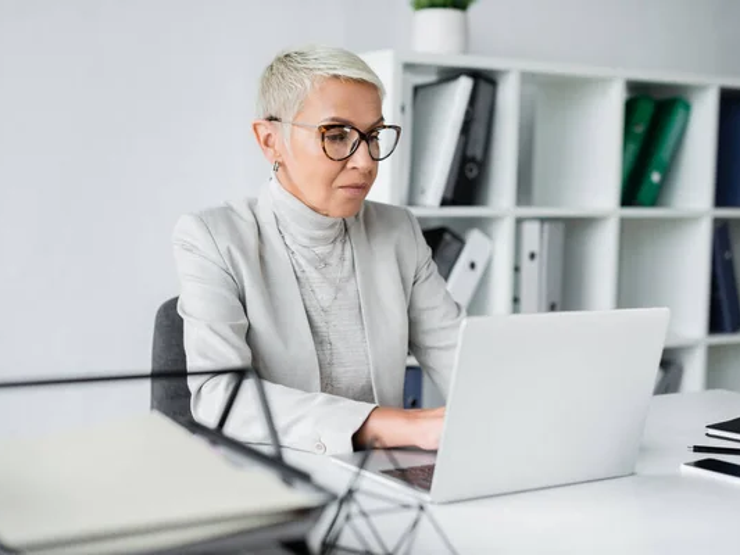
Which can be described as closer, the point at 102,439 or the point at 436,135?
the point at 102,439

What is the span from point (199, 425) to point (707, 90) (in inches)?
102

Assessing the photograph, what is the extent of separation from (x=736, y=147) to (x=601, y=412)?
229 cm

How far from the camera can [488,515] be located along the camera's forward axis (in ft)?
3.61

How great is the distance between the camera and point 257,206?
1837mm

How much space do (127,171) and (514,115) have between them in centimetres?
104

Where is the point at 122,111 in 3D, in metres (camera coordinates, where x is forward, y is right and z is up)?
(2.52, -0.63, 0.42)

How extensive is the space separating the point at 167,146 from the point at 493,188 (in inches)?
35.4

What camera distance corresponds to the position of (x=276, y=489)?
65 cm

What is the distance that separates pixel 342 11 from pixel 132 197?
797 millimetres

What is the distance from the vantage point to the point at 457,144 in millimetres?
2664

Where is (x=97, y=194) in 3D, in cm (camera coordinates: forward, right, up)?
(251, -69, 21)

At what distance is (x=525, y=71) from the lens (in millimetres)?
2728

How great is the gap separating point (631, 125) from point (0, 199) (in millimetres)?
1812

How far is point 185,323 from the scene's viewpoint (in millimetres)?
1638

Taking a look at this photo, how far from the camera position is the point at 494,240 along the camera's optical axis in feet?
9.16

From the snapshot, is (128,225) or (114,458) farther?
(128,225)

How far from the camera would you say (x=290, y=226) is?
1788 mm

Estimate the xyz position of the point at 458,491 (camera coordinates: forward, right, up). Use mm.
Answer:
(1137, 101, -244)

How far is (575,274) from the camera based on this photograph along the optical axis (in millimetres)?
3030

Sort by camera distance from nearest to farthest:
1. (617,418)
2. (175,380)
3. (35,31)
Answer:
(617,418)
(175,380)
(35,31)

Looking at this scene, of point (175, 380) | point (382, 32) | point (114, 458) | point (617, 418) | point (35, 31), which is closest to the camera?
point (114, 458)
